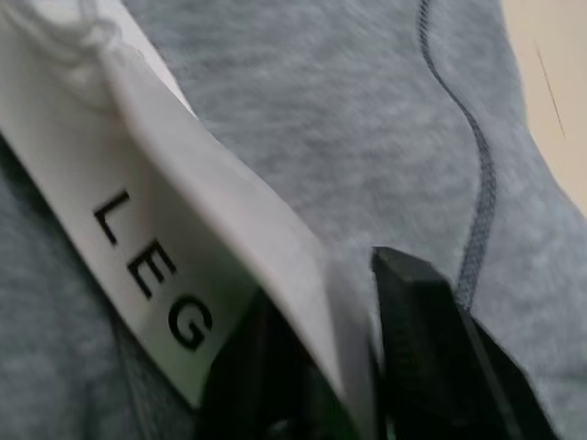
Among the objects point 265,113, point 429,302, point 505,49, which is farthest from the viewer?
point 505,49

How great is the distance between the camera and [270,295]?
0.074 meters

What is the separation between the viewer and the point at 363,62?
0.130 meters

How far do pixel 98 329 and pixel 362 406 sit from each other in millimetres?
43

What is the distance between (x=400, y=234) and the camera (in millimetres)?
121

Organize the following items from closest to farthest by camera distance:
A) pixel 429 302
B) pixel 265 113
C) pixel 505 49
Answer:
pixel 429 302
pixel 265 113
pixel 505 49

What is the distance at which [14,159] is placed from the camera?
7.8cm

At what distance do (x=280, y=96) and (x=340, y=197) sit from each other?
0.027 m

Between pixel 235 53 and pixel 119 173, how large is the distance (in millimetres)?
43

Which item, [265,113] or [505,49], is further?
[505,49]

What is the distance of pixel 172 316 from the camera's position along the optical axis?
0.264 feet

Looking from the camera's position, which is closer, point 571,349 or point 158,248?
point 158,248

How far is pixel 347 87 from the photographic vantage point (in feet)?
0.404

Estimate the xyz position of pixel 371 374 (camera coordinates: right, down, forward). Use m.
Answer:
(0.012, 0.024, 0.078)

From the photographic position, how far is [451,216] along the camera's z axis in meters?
0.132

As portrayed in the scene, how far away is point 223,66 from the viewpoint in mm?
107

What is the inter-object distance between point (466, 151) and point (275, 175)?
0.065 m

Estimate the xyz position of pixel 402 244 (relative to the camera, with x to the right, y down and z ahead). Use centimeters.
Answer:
(2.6, 0.6, 12.0)

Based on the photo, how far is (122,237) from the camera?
0.264 feet

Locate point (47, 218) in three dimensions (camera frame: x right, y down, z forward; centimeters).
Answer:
(-3.9, 0.0, 7.8)

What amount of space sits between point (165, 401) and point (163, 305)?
15 mm

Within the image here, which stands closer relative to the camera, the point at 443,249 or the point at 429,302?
the point at 429,302

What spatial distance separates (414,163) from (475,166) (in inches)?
0.96
